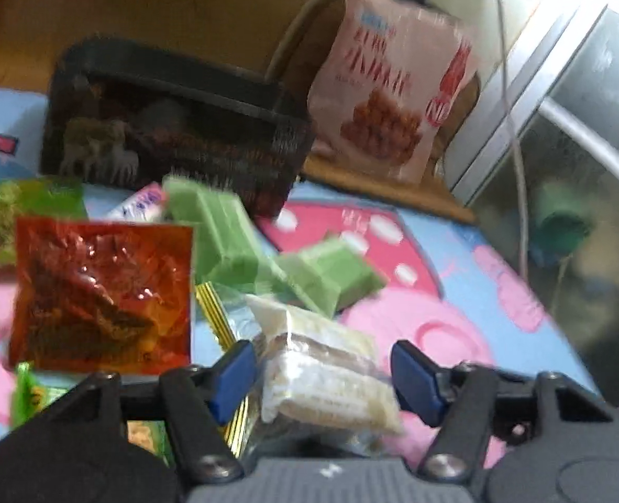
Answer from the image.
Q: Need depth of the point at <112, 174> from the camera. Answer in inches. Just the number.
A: 9.8
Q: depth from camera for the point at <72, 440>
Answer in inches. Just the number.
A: 2.3
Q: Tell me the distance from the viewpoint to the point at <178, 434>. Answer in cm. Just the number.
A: 6.7
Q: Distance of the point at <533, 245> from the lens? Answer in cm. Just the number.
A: 60.0
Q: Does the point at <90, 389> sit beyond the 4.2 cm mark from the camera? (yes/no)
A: yes
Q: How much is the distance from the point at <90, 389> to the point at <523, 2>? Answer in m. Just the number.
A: 0.753
